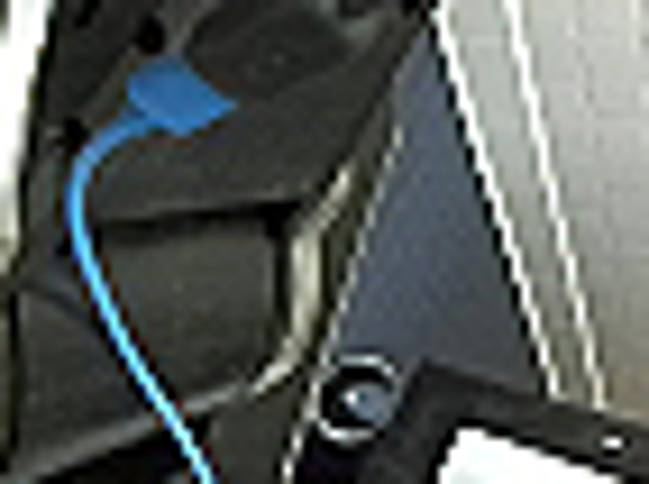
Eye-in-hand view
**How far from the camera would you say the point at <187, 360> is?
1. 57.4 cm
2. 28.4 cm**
2.

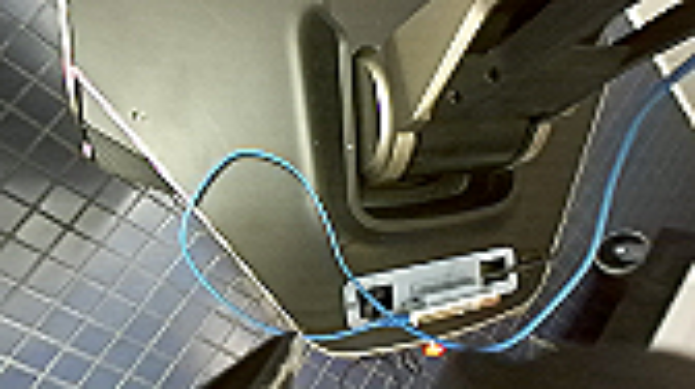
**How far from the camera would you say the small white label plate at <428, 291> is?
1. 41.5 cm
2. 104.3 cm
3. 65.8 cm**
1.

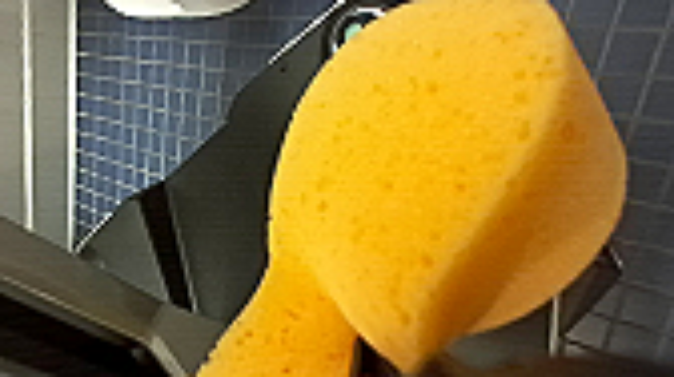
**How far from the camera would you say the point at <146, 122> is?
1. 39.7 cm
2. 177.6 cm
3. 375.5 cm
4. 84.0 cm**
4.

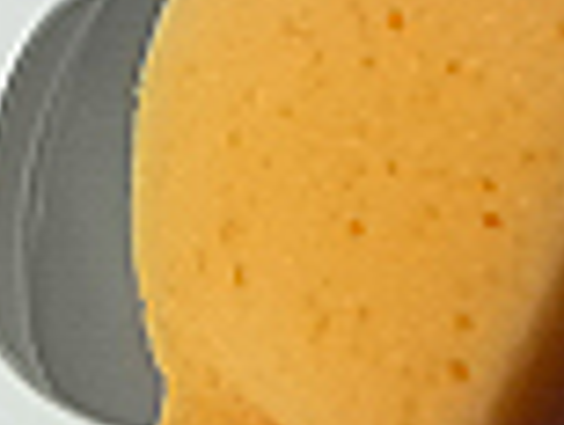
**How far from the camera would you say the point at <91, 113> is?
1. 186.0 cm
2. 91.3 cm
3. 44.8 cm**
3.

